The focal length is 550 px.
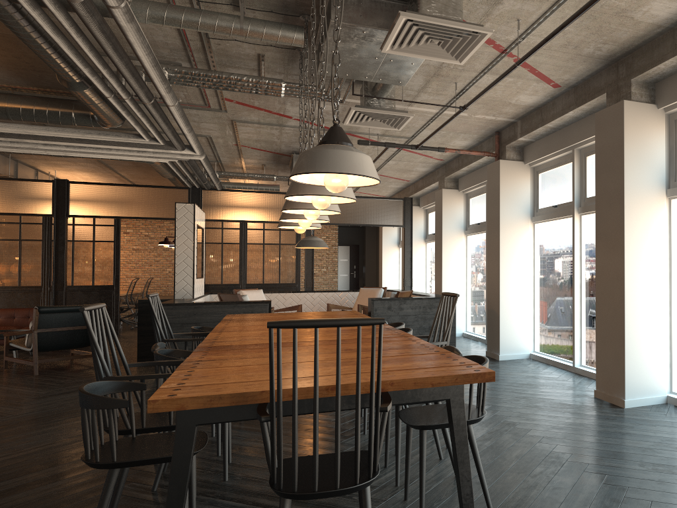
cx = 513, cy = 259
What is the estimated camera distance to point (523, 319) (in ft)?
24.4

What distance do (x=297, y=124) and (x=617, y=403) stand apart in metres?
5.33

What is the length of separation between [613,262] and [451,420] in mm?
2901

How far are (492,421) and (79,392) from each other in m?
2.79

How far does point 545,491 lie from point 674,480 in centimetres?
75

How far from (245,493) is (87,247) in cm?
991

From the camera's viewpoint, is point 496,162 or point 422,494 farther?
point 496,162

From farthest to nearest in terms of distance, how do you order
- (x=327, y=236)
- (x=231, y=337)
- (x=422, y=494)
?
(x=327, y=236) → (x=231, y=337) → (x=422, y=494)

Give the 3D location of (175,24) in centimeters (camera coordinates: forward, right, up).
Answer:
(369, -227, 158)

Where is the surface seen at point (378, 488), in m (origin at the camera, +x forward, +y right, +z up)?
(2.99, -0.73, -1.25)

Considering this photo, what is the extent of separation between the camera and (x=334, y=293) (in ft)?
33.8

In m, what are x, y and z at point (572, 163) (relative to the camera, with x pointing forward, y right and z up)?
(6.47, 0.70, 1.13)

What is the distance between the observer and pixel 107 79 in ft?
14.4

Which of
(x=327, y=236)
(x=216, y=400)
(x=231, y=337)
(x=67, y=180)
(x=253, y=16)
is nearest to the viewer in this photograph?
(x=216, y=400)

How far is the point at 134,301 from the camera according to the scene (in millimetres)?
12803

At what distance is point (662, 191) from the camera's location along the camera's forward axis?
4.95m

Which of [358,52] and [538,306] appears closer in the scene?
[358,52]

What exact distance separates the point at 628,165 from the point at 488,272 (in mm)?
3313

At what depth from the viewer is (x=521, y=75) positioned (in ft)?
17.7

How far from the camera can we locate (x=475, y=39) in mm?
3637

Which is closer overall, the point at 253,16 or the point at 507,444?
the point at 507,444

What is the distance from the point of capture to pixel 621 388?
4.79 meters

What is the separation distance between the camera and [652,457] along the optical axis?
11.4 feet
